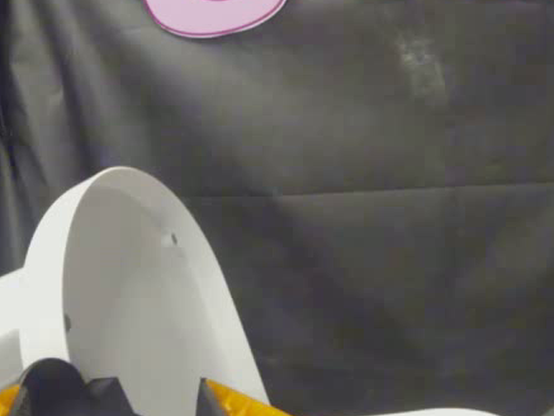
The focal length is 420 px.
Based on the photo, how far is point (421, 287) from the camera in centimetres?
66.7

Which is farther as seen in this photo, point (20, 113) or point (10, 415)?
point (20, 113)

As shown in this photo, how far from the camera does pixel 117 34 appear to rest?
2.264ft

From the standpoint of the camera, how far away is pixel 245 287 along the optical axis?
720mm

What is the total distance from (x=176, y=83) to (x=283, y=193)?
0.930 ft

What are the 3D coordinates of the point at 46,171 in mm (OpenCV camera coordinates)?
(-416, -83, 675)

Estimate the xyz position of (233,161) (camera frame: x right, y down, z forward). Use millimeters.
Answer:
(-70, -88, 692)

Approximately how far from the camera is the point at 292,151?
674mm

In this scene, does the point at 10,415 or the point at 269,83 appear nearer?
the point at 10,415

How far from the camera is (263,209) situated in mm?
696

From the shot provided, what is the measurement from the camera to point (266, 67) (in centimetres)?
66.0

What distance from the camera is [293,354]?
0.718 meters

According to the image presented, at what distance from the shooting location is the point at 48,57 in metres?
0.691

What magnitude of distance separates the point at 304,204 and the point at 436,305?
303 mm

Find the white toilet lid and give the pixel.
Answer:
[132,280]

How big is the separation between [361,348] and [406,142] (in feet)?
1.292

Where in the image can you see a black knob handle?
(77,410)

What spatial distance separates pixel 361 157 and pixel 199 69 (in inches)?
12.48
